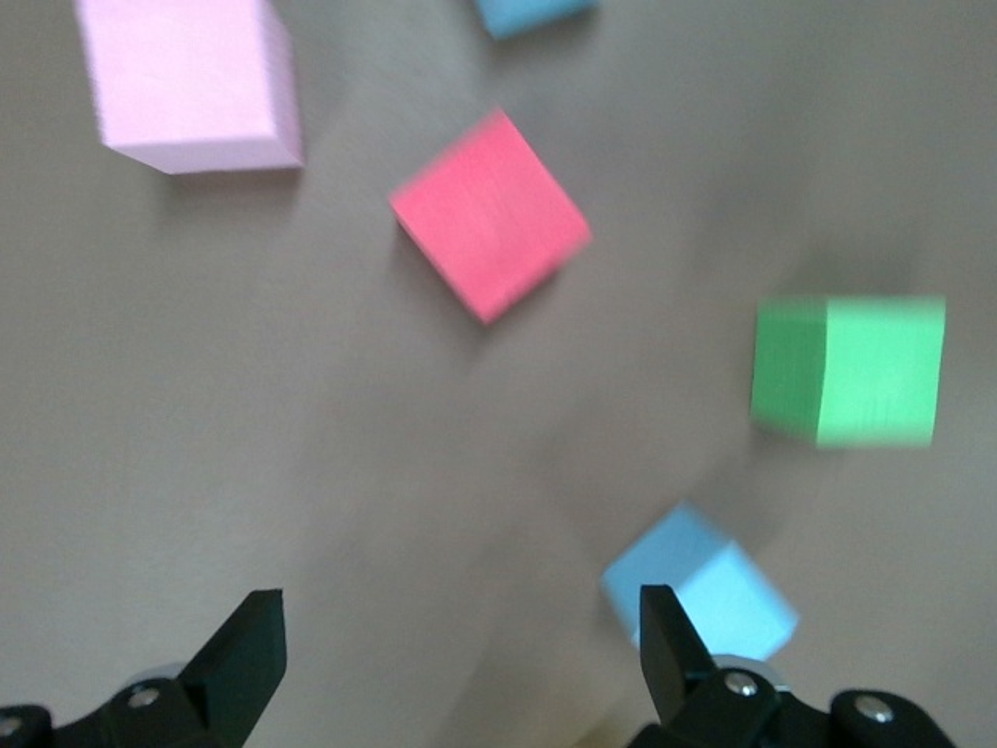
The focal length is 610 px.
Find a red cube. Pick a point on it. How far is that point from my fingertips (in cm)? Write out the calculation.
Where the fingertips would meet: pixel (462, 596), depth ≈ 16.4 cm
Red cube: pixel (491, 212), depth ≈ 24.7 cm
Ahead = object depth − fingertip depth = 24.7 − 16.4 = 8.3 cm
Right of the fingertips ≈ 0.6 cm
Down from the fingertips ≈ -12.7 cm
Distance = √(ahead² + right² + down²) = √(8.3² + 0.6² + (-12.7)²) = 15.2 cm
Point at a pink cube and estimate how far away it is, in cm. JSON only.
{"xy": [192, 80], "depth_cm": 22.8}
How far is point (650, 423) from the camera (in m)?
0.332
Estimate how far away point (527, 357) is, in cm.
31.8
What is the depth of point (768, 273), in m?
0.328
